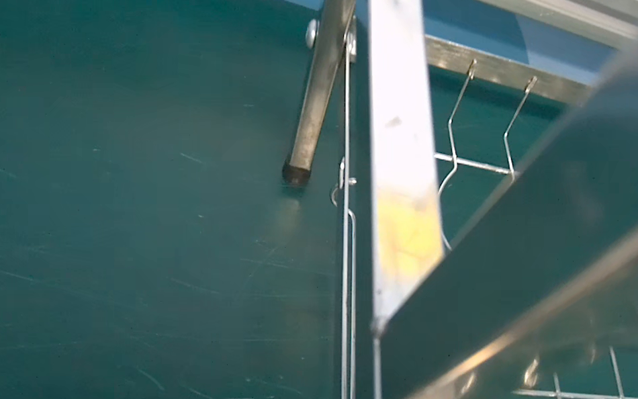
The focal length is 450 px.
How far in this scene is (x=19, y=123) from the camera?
245mm

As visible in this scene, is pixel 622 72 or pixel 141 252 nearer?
pixel 622 72

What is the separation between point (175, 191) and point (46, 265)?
6.5 cm

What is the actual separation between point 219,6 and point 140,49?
6.1 centimetres

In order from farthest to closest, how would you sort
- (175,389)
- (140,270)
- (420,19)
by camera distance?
(140,270)
(175,389)
(420,19)

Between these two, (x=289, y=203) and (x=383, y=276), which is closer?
(x=383, y=276)

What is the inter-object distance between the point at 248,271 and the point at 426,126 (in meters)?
0.151

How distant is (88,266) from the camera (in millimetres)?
211

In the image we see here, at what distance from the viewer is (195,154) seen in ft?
0.846

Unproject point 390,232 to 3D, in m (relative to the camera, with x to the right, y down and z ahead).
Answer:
(0.013, 0.006, 0.081)

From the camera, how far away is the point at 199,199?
24.3cm

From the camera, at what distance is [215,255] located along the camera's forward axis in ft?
0.745

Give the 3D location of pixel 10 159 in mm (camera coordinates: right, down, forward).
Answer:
(-142, -14, 233)

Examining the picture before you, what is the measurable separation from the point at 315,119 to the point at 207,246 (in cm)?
7.9

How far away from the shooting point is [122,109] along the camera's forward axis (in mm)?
263

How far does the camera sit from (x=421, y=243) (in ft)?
0.263

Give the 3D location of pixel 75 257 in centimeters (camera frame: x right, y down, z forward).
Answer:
(-10.8, 2.6, 21.3)

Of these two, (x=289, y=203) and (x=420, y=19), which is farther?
(x=289, y=203)

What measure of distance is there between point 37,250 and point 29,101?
0.079m

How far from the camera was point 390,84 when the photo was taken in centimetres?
10.1

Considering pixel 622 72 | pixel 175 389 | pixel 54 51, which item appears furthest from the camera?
pixel 54 51

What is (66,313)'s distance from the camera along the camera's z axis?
0.650 ft

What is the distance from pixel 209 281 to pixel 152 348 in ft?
0.126
